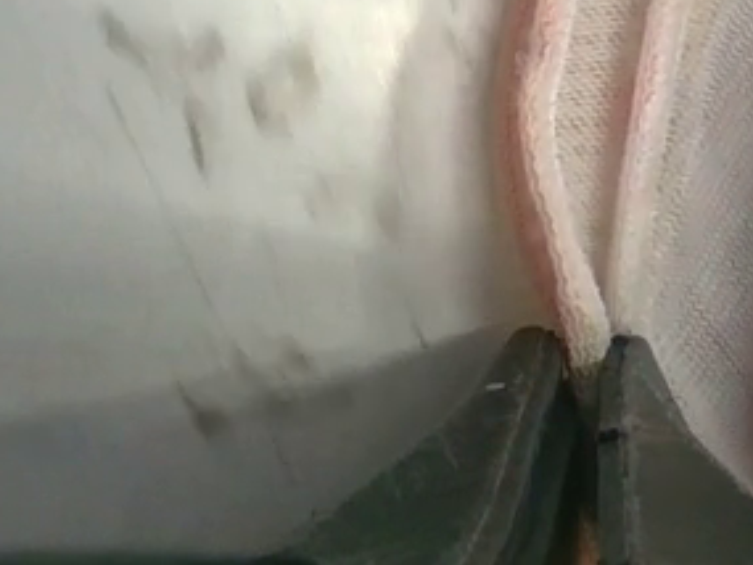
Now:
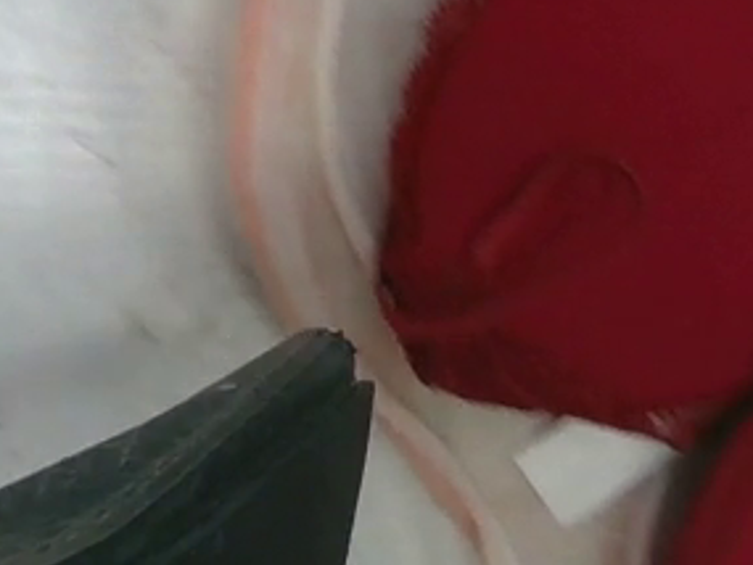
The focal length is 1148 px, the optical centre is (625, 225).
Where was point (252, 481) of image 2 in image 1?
on the gripper
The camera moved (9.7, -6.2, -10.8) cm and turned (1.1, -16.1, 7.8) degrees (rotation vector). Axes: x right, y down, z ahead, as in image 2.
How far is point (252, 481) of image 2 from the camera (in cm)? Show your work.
In image 1: it moves with the camera, so can't triangulate
Estimated depth ~ 10.5 cm
